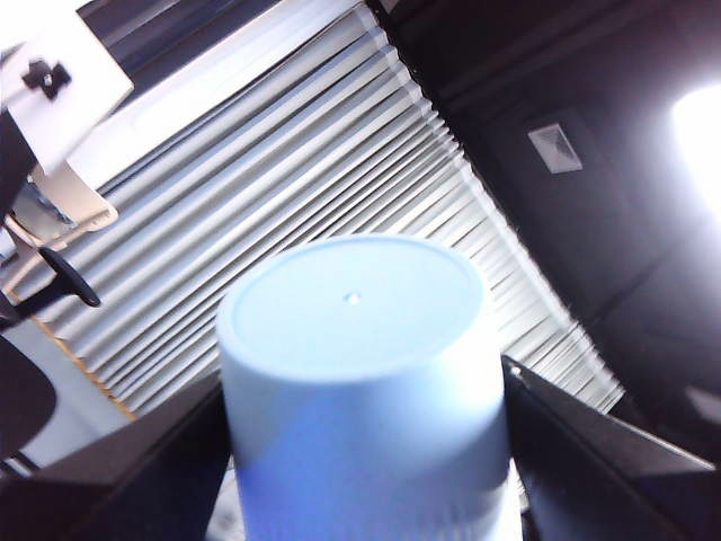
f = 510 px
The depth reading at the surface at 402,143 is 9 ft.
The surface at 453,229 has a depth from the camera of 9 ft.
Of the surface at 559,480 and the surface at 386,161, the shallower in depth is the surface at 559,480.
